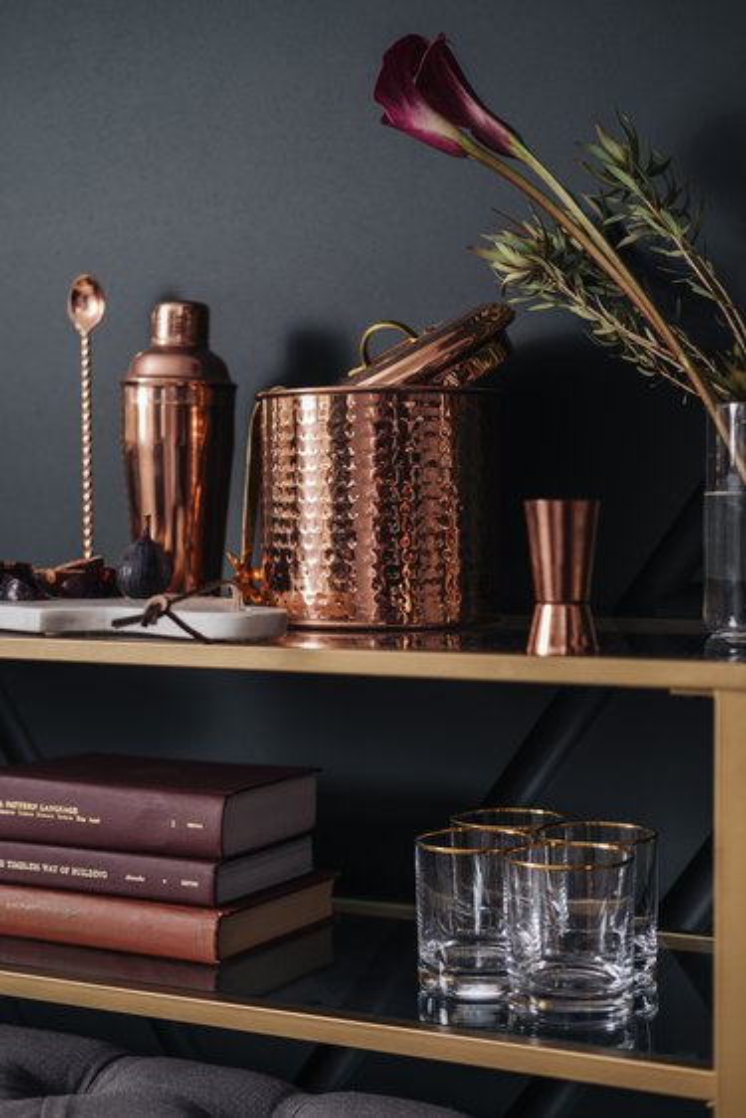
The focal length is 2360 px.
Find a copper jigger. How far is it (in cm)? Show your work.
Pixel: (561, 575)
Edges: (561, 500), (561, 655)
Span in pixels = 655 - 500 = 155 px
Physical span ≈ 9.5 cm
Distance from the camera = focal length × physical span / span in pixels = 2360 × 9.5 / 155 = 144.6 cm
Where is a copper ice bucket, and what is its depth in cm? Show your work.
Pixel: (378, 502)
Edges: (303, 390), (454, 621)
Span in pixels = √((454 - 303)² + (621 - 390)²) = 276 px
Physical span ≈ 18.1 cm
Distance from the camera = focal length × physical span / span in pixels = 2360 × 18.1 / 276 = 154.8 cm
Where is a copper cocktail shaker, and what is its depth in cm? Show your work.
Pixel: (180, 442)
Edges: (174, 303), (187, 589)
Span in pixels = √((187 - 174)² + (589 - 303)²) = 286 px
Physical span ≈ 20.5 cm
Distance from the camera = focal length × physical span / span in pixels = 2360 × 20.5 / 286 = 169.2 cm
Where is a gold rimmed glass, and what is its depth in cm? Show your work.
Pixel: (571, 930)
Edges: (567, 842), (575, 1019)
Span in pixels = √((575 - 567)² + (1019 - 842)²) = 177 px
Physical span ≈ 10.9 cm
Distance from the camera = focal length × physical span / span in pixels = 2360 × 10.9 / 177 = 145.3 cm
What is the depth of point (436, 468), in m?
1.54
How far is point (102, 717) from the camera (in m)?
1.89
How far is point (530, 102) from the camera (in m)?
1.71
